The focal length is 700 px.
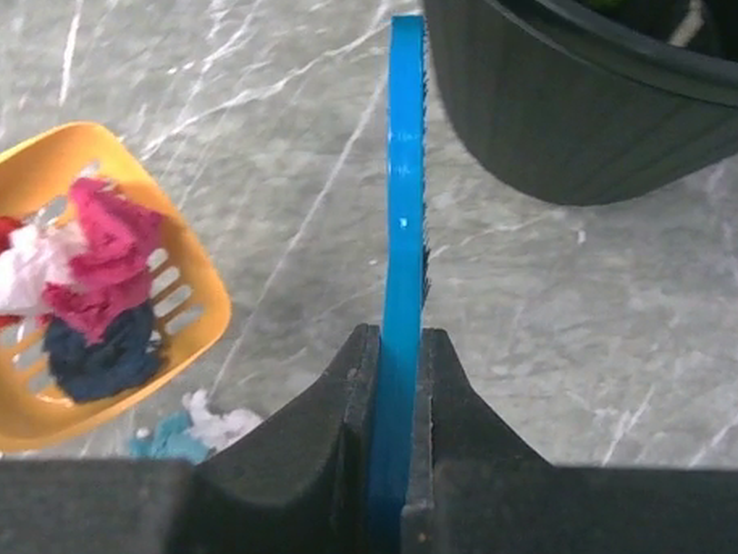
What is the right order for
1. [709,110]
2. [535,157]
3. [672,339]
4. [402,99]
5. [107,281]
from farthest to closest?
[672,339]
[535,157]
[107,281]
[709,110]
[402,99]

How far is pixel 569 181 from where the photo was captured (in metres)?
0.35

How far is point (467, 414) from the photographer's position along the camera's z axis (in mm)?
96

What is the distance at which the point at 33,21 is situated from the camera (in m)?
0.47

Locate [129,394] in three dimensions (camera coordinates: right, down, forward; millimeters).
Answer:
(-88, 43, 270)

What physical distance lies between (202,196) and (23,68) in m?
0.15

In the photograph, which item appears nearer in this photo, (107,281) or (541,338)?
(107,281)

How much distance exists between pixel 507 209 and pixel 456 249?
0.134 feet

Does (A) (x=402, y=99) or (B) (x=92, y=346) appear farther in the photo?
(B) (x=92, y=346)

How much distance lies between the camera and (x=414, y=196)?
0.16m

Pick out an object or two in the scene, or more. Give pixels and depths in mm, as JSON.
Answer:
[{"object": "blue brush", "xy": [404, 189], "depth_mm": 156}]

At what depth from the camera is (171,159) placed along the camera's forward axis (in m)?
0.45

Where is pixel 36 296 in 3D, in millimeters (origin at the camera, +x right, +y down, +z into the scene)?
(-116, 7, 256)

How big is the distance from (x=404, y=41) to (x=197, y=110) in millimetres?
313

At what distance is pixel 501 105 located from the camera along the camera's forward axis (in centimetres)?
27.9

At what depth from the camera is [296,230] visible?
0.44 meters

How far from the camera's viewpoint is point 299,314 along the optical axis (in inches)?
17.11

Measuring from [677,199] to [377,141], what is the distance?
7.54 inches
